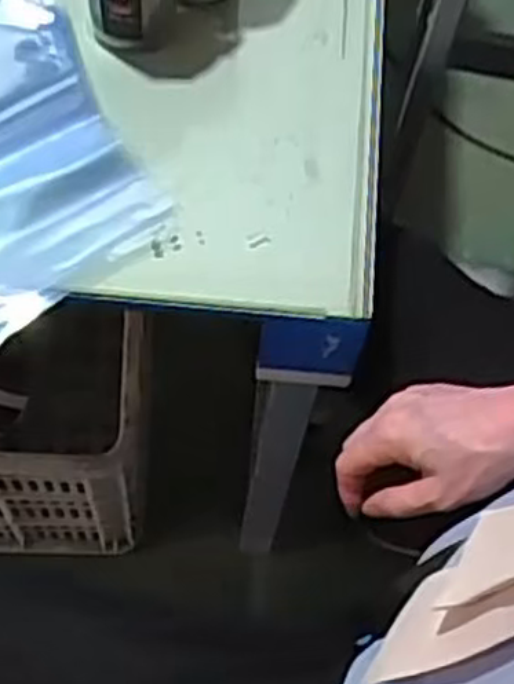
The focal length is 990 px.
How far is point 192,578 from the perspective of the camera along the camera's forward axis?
46.81 inches

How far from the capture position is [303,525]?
1.25 metres

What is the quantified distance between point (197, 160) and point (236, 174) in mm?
29

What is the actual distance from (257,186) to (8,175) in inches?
6.69

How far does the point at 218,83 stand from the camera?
763mm

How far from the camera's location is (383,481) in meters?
0.64

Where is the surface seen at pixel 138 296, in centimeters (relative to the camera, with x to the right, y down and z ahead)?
(-8.0, -3.0, 67.2)

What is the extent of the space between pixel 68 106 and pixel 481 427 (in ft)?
1.18

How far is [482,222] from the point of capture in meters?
1.46

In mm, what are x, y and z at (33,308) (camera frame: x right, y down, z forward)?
(-152, -22, 670)

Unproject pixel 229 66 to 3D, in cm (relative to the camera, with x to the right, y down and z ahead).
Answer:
(-2.2, -20.2, 76.9)

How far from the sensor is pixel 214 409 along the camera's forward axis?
42.28 inches

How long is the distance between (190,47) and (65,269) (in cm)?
20.8

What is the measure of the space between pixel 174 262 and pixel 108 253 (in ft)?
0.15

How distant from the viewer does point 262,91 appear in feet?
2.48

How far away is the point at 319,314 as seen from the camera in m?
0.67

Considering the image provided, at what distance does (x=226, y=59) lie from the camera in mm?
771

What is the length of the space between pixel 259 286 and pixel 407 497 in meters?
0.17
